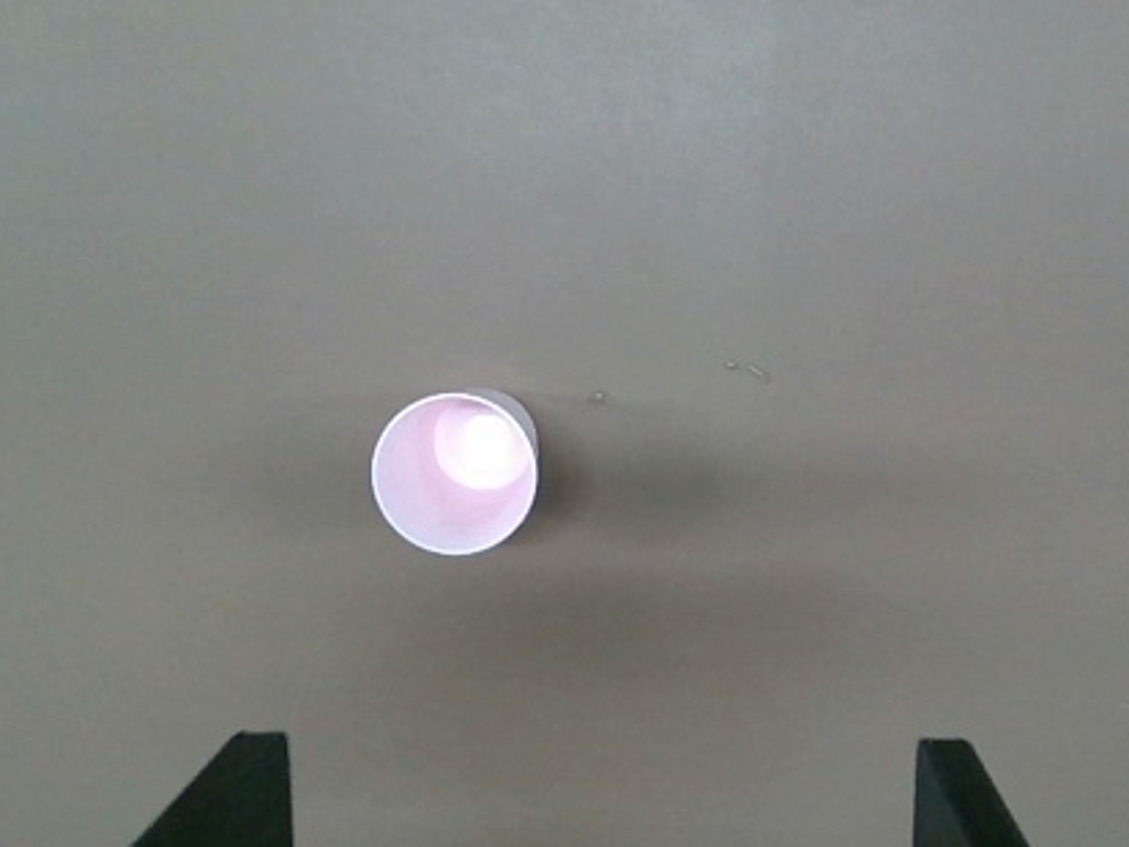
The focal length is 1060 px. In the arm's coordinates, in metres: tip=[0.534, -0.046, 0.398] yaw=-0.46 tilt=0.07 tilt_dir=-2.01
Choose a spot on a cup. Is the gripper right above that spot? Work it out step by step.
Cup: pixel (457, 457)
Spot straight below the gripper: (655, 361)
Error right in the image ≈ -0.108 m
Error up in the image ≈ -0.049 m
Image right, in the arm's axes = (cos(yaw), sin(yaw)) = (cos(-0.46), sin(-0.46)) = (0.896, -0.444)
Image up, in the arm's axes = (-sin(yaw), cos(yaw)) = (0.444, 0.896)
Move = error right · image right + error up · image up = -0.108 · (0.896, -0.444) + (-0.049) · (0.444, 0.896) = (-0.119, 0.004) m
Goal = tip + move = (0.534, -0.046) + (-0.119, 0.004) = (0.415, -0.042) m
Length of the move = √((-0.119)² + 0.004²) = 0.119 m
Lined up (within 0.02 m)? 0.119 ≥ 0.02, so no
